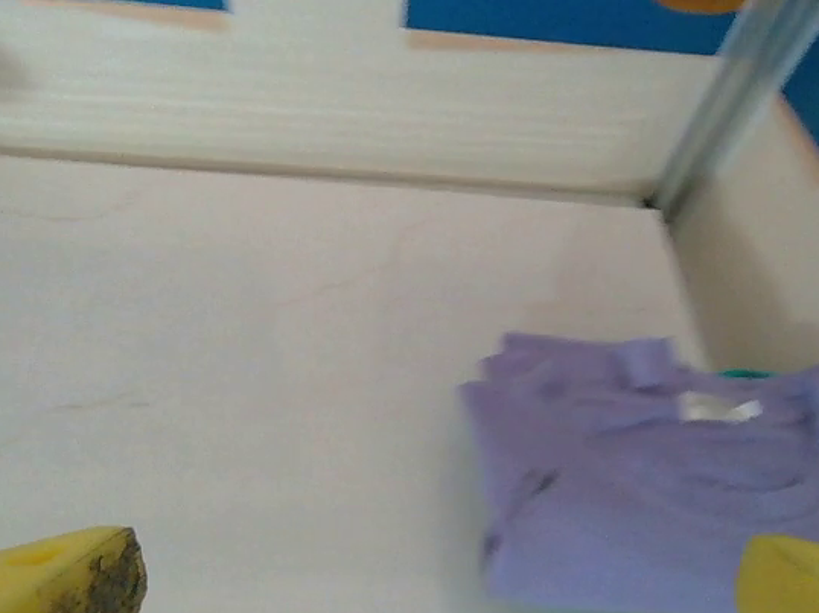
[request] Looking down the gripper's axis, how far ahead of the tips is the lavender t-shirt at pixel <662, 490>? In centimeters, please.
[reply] ~16.8 cm
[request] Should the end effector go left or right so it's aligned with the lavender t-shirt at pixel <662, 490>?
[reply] right
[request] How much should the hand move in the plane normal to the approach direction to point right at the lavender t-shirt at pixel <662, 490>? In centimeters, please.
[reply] right 11.3 cm, down 12.8 cm
